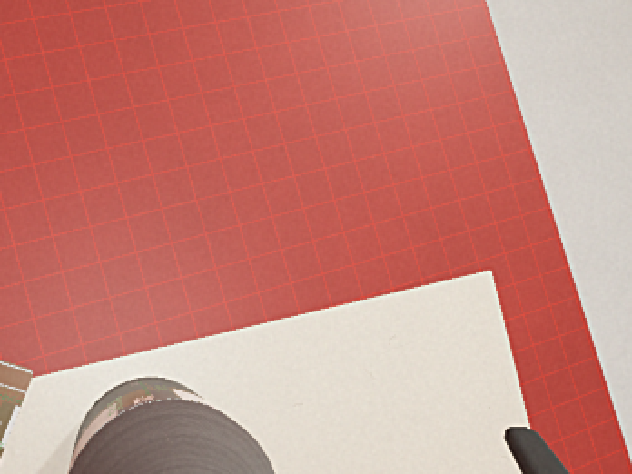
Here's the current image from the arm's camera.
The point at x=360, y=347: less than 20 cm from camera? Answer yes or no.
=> no
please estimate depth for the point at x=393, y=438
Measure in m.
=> About 0.34 m from the camera.
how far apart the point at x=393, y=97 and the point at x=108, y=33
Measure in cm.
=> Best guess: 15 cm.
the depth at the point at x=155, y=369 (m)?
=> Maybe 0.31 m.
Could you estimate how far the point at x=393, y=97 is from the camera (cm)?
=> Its depth is about 37 cm.
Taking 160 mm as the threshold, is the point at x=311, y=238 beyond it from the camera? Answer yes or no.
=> yes
